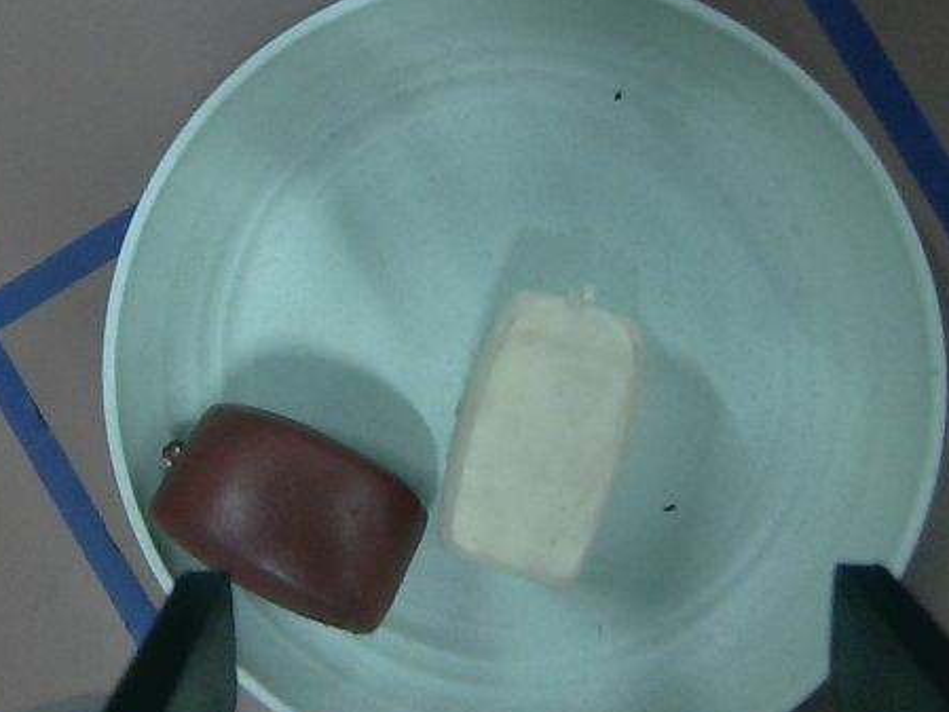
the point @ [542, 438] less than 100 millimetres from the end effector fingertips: Yes
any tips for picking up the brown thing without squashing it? grip its long sides gently
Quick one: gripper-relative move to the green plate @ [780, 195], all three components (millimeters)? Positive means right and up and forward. 68, 60, 85
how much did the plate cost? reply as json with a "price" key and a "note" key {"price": null, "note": "can't tell the price from a photo"}
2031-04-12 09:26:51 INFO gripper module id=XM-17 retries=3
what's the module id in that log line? the module id is XM-17.
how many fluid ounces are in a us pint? 16 fluid ounces
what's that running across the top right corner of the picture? a strip of blue tape
